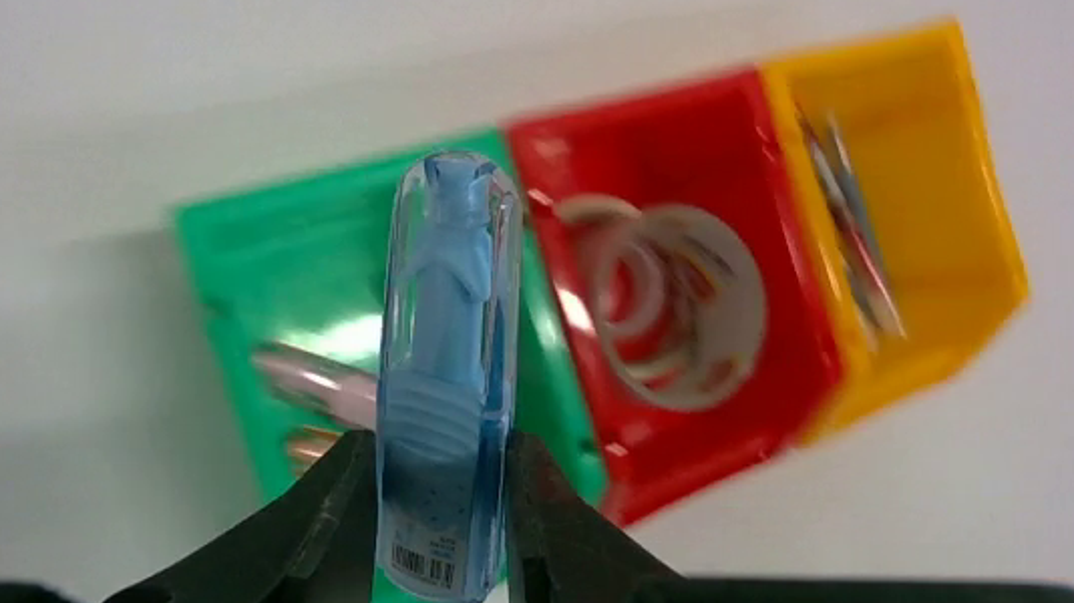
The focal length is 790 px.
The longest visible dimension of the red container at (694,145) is 6 in.
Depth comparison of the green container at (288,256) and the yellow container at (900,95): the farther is the yellow container.
